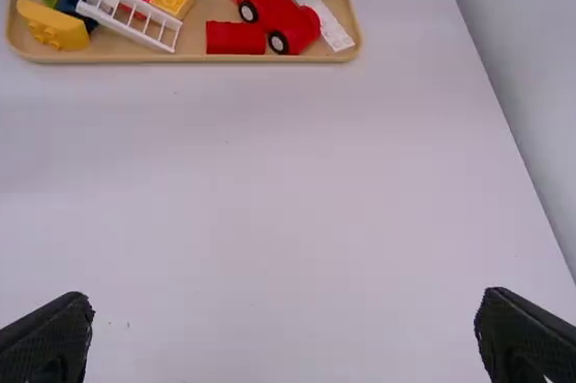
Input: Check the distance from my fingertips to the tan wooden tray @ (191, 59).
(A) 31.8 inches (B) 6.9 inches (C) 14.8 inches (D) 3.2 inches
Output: (C)
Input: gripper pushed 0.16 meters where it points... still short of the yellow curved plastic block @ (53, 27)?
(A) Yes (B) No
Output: (A)
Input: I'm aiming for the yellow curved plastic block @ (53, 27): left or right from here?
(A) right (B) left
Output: (B)
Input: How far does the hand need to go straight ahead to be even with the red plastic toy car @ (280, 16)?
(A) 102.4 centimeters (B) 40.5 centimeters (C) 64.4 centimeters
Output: (B)
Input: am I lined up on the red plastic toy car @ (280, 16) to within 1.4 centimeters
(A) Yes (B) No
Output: (B)
